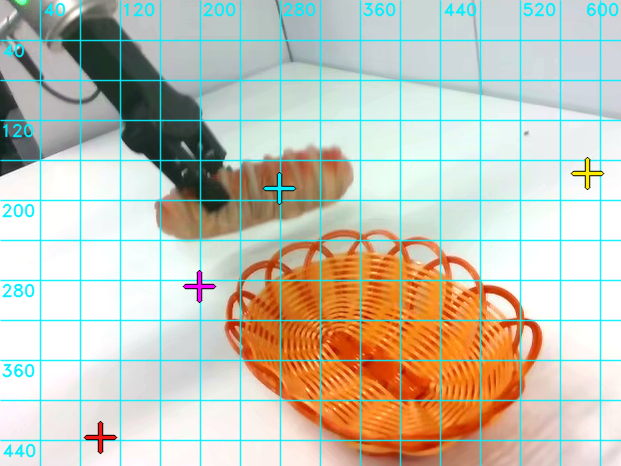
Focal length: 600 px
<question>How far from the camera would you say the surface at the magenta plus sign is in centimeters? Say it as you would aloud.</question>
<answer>forty-five centimetres</answer>
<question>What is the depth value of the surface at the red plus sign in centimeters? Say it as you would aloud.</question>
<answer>thirty-four centimetres</answer>
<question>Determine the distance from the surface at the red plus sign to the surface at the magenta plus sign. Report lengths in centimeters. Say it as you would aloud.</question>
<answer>fourteen centimetres</answer>
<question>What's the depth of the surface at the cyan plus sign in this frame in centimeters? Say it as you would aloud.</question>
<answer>forty-two centimetres</answer>
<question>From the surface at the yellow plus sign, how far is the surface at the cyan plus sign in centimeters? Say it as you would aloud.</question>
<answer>twenty-three centimetres</answer>
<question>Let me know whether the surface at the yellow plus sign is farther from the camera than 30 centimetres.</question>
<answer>yes</answer>
